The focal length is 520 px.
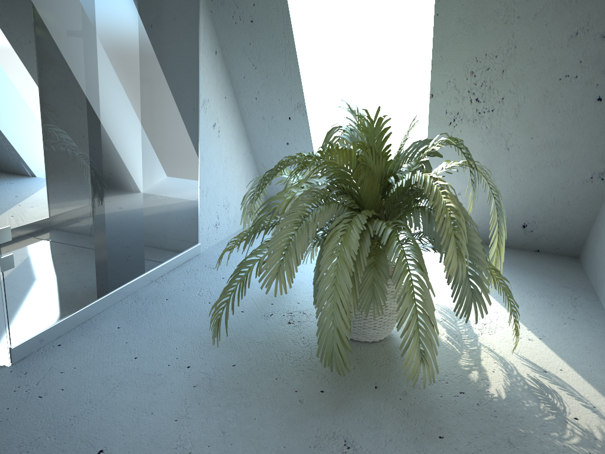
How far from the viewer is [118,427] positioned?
1.47 m

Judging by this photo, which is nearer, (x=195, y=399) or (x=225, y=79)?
(x=195, y=399)

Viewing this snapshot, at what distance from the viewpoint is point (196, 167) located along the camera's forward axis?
2.69 meters

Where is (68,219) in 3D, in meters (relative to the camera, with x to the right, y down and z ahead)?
(-0.84, -0.03, 1.88)

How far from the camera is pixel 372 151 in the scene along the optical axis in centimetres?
174

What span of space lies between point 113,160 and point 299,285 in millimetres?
1013

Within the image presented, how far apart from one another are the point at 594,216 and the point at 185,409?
7.98ft

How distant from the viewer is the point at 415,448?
4.79ft

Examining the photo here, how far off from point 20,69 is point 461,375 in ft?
5.72

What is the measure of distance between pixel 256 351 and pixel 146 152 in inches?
39.0

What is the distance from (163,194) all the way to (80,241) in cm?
55

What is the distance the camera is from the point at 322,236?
6.15ft

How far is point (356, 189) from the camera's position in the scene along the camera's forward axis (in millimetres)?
1873

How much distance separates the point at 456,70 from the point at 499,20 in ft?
0.98

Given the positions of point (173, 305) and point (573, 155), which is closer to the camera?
point (173, 305)

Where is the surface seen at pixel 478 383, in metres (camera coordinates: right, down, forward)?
(0.60, 0.53, 1.79)

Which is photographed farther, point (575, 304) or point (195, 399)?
point (575, 304)

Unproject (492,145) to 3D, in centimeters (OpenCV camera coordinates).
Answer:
(98, -42, 271)

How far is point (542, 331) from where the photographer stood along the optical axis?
2.20 metres

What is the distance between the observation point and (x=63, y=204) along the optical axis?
6.05 ft

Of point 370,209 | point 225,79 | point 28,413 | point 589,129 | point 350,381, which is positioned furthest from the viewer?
point 225,79

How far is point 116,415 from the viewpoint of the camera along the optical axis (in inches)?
59.7

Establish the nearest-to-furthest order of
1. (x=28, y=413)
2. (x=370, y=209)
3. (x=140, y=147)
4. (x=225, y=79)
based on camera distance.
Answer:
(x=28, y=413) < (x=370, y=209) < (x=140, y=147) < (x=225, y=79)
